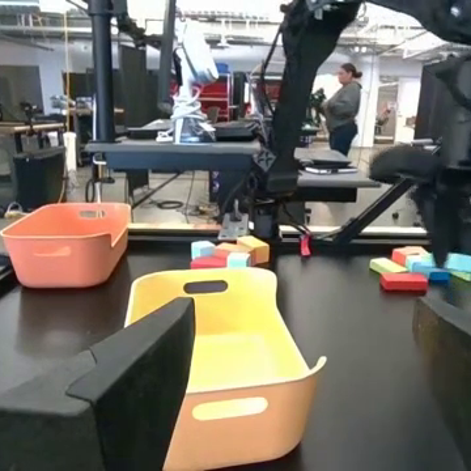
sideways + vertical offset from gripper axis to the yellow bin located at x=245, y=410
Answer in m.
0.026 m left and 0.147 m down
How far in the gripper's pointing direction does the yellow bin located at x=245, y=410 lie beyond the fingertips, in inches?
5.1 in
